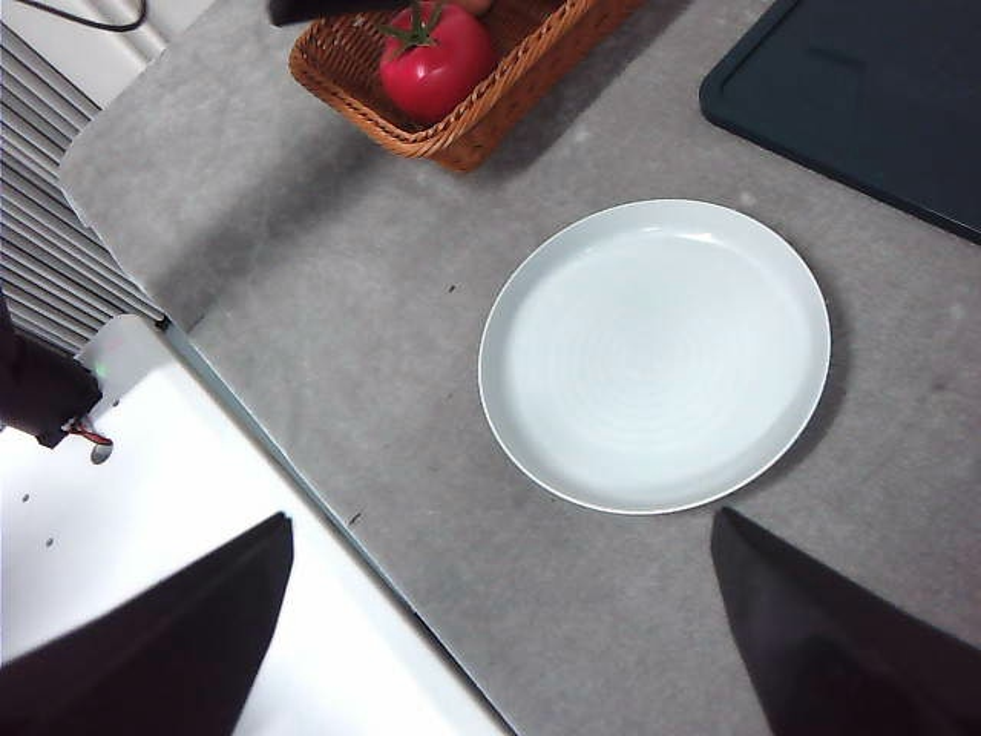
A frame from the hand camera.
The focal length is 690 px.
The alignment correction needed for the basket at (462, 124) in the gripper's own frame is 1 inch to the left and 2 inches up.
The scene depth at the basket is 17 inches.
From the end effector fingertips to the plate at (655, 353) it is 11 inches.
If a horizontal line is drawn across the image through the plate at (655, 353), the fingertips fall below it.
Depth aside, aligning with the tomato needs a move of 2 inches to the left and 4 inches up.
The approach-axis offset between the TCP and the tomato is 15 inches.
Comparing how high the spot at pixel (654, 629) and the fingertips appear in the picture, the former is lower.
